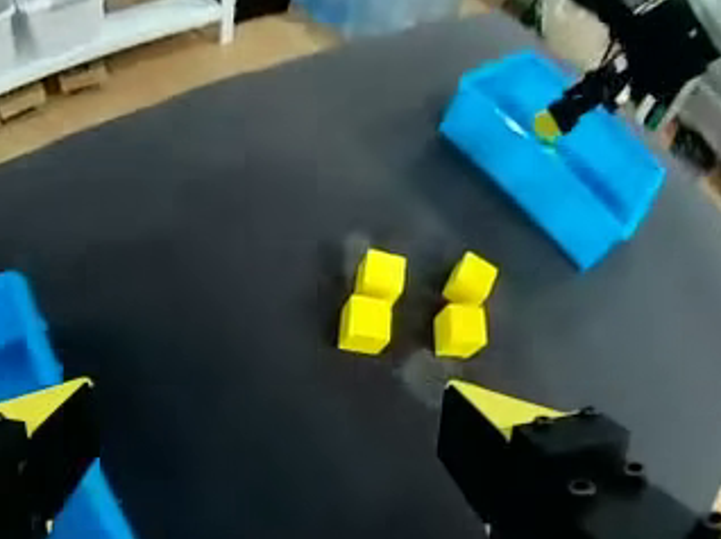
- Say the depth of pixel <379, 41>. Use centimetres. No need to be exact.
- Estimated at 58 cm.
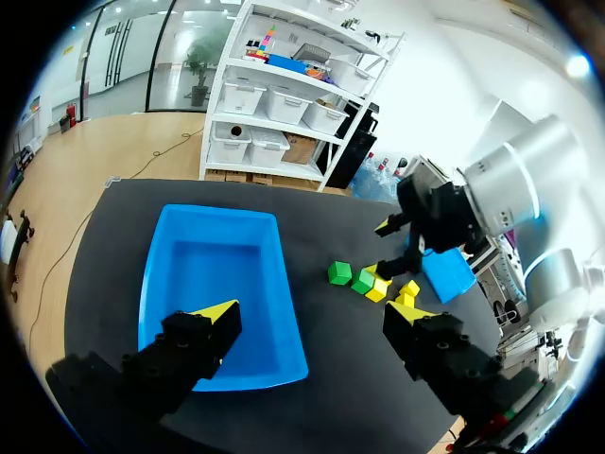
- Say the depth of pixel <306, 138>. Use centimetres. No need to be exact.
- Estimated at 157 cm.
